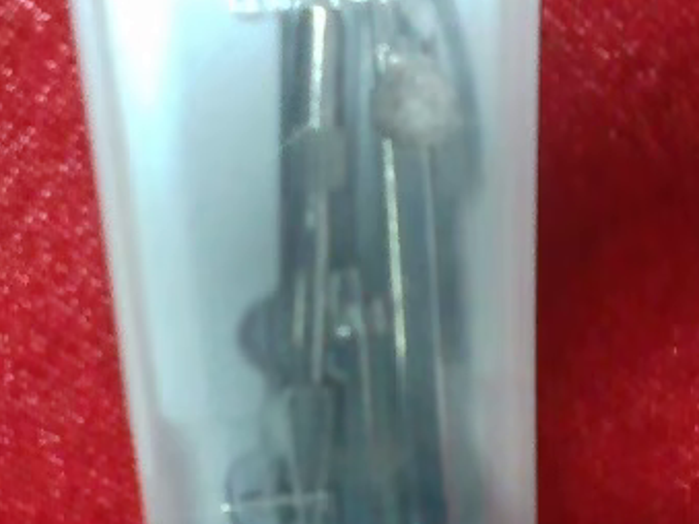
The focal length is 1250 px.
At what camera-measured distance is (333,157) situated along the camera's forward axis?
0.10 m

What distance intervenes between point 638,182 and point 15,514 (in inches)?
2.57

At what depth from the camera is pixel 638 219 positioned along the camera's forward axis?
0.386ft

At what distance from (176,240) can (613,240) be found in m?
0.04

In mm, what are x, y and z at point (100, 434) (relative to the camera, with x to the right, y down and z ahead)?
(-23, 16, 114)

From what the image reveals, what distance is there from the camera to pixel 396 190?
3.90 inches

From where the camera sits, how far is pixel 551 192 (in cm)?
11.5

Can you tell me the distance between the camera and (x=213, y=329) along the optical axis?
0.10m

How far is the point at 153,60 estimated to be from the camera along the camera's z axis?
0.09m

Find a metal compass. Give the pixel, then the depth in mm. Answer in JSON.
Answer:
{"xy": [359, 347], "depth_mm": 102}

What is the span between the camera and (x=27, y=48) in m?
0.10

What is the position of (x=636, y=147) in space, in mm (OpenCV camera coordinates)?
(26, -10, 115)

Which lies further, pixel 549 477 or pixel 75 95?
pixel 549 477

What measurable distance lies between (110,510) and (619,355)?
0.168 ft

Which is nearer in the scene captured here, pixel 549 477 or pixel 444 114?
pixel 444 114

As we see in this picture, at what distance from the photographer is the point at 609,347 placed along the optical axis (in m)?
0.12
